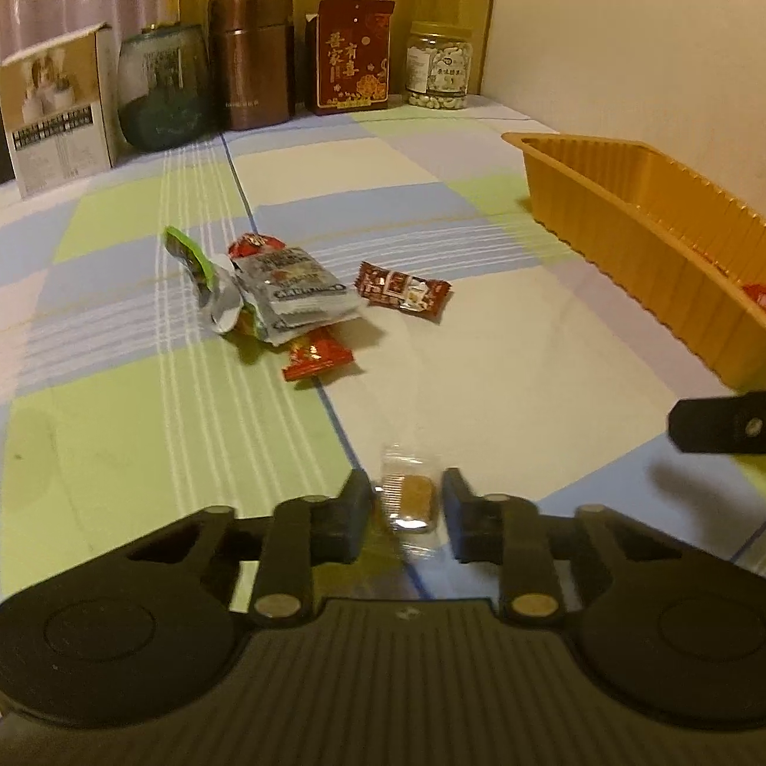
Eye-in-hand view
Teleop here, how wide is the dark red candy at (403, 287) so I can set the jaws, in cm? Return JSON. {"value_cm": 2.1}
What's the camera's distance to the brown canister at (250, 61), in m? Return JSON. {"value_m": 0.415}
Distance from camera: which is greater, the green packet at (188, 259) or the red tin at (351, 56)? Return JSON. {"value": "red tin"}
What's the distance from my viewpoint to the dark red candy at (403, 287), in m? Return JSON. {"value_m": 0.238}
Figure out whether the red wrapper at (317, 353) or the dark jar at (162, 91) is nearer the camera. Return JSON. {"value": "red wrapper"}
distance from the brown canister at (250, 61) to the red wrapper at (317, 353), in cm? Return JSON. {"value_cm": 45.5}
